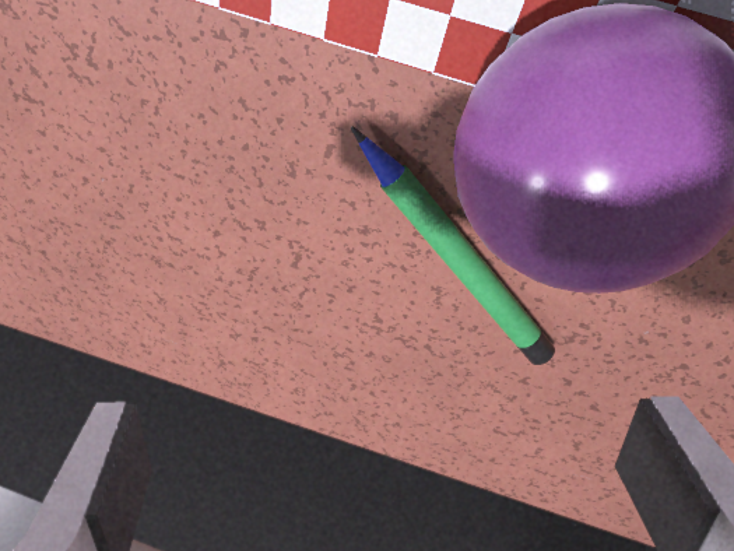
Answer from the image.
Input: How far is the marker at (456, 252) from where the fingertips are?
A) 407 millimetres B) 128 millimetres C) 228 millimetres D) 71 millimetres
Output: B
Input: Tell me how much farther the gripper must advance to line up with the ball at (608, 148).
A) 87 millimetres B) 42 millimetres C) 60 millimetres D) 29 millimetres
Output: B
Input: Which way must you shift to be aligned with the ball at (608, 148): left or right?
A) right B) left
Output: A
Input: How far the fingers are from the surface at (455, 95)?
A) 207 millimetres B) 123 millimetres
Output: B
Input: Camera view: the surface at (670, 106) left or right of the gripper?
A) left B) right
Output: B
